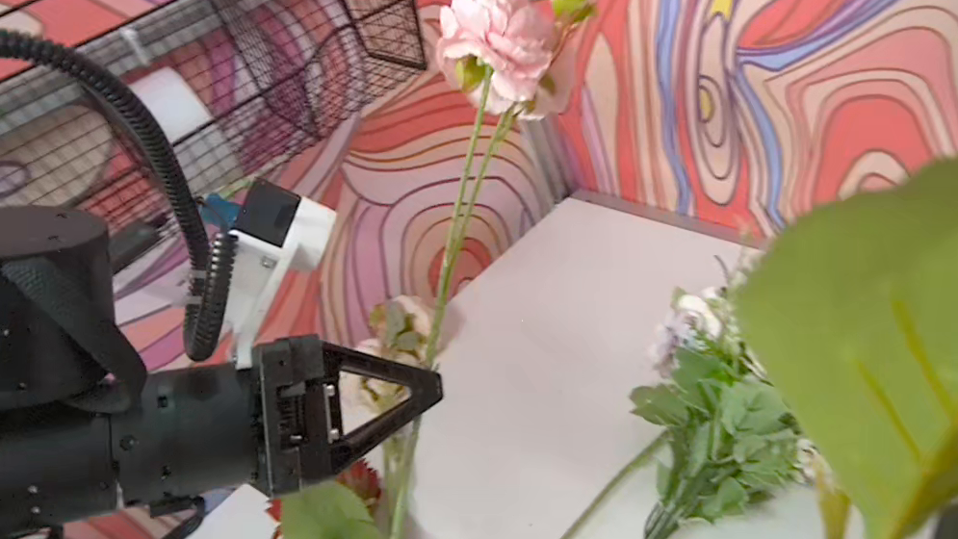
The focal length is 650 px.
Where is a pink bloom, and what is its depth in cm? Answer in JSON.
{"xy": [493, 28], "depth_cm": 37.2}
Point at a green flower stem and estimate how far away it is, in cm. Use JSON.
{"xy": [564, 533], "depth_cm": 50.1}
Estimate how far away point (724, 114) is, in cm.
67.8
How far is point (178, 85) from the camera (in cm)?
48.6
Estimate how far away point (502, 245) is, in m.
0.913
